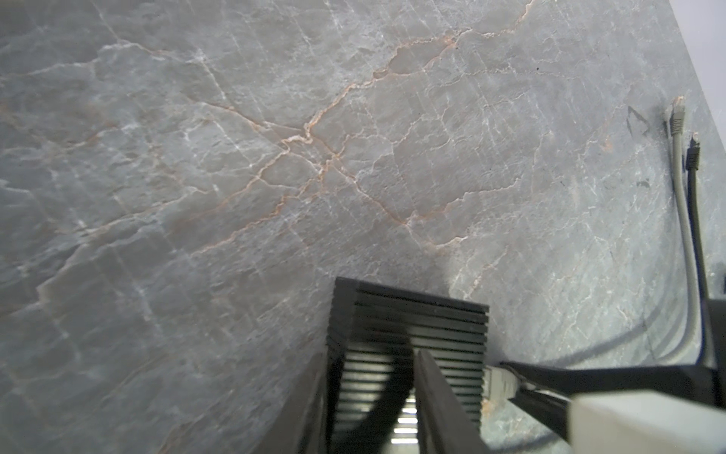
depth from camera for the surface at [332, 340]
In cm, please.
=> about 10 cm
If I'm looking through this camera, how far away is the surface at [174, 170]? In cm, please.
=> about 10 cm
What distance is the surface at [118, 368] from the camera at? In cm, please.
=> about 9 cm
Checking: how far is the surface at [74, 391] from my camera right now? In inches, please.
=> about 3 in
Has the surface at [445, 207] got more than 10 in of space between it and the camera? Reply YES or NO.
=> NO
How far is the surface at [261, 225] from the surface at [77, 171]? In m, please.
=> about 0.06 m
